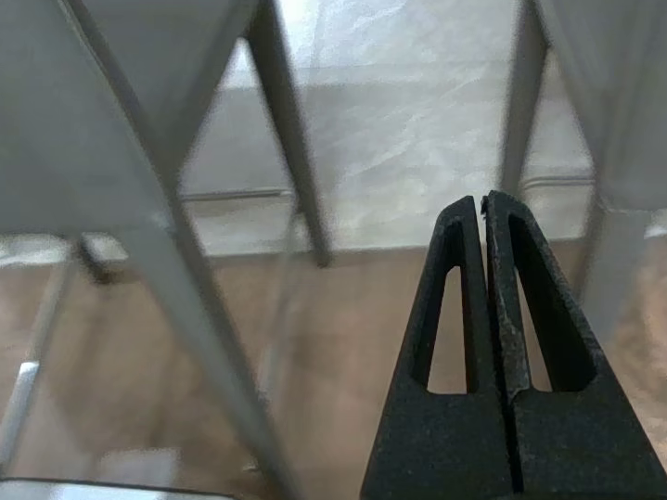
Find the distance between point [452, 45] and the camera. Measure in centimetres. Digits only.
151.4
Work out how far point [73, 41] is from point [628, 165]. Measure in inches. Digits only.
12.3
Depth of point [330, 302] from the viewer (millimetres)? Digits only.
1028
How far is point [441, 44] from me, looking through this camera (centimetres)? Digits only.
152.0
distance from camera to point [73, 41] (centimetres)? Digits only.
31.7
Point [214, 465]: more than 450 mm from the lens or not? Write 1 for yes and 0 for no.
1
